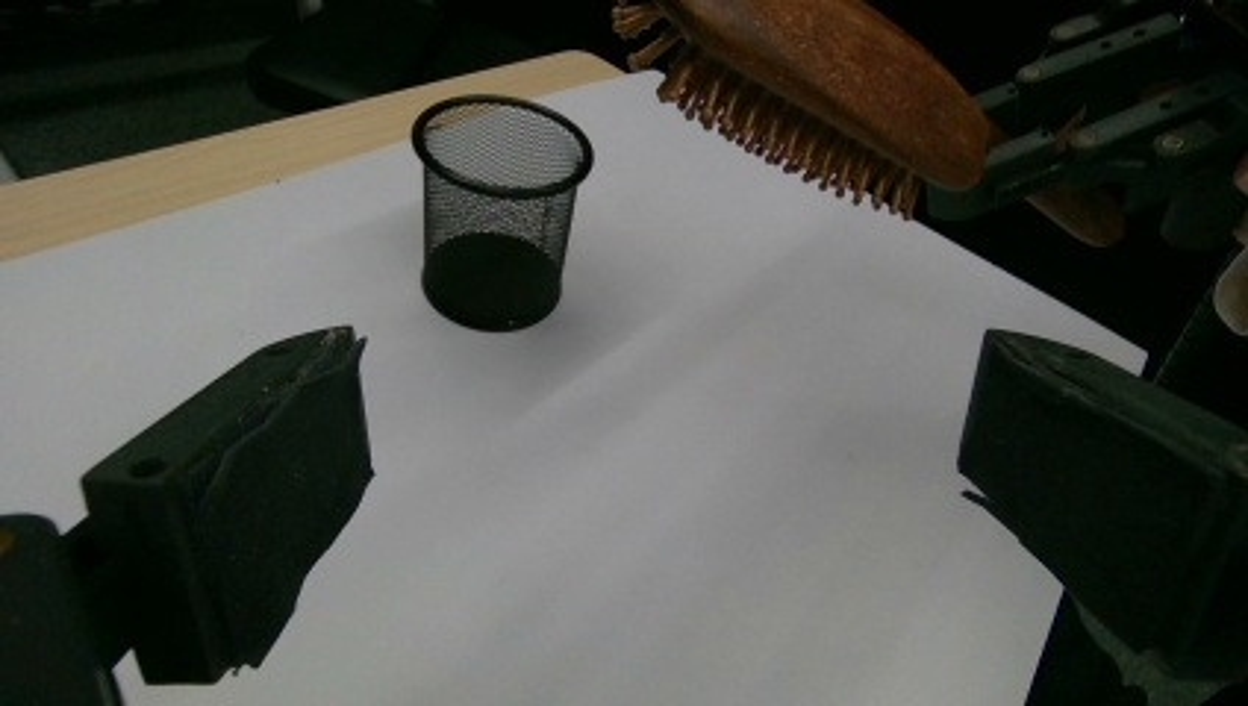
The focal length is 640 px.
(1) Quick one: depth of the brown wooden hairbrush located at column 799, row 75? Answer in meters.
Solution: 0.174 meters
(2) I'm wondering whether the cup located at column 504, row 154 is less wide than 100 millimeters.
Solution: yes
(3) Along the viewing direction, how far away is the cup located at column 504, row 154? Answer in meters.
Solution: 0.364 meters
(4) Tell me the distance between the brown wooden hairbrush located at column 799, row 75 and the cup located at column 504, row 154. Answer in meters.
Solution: 0.226 meters
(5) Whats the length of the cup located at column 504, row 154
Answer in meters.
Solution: 0.128 meters
